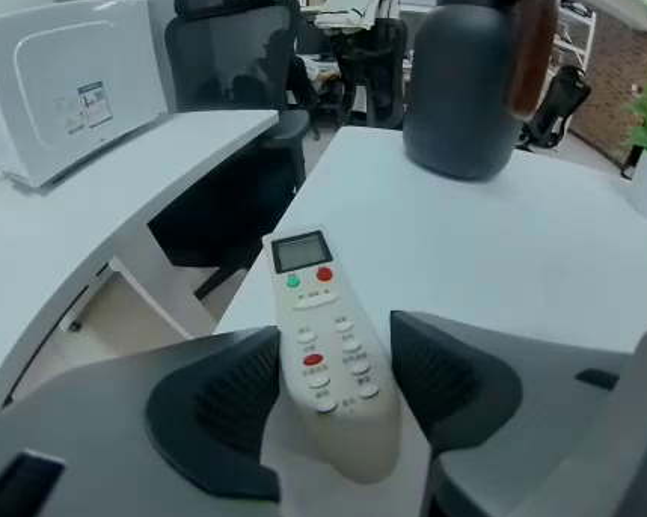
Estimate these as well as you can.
d_depth(pixel (x=512, y=264), the white remote control at (x=317, y=308)): 2.7 centimetres
pixel (x=260, y=386) distance from lens: 8.6 centimetres
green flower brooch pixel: Not in the image
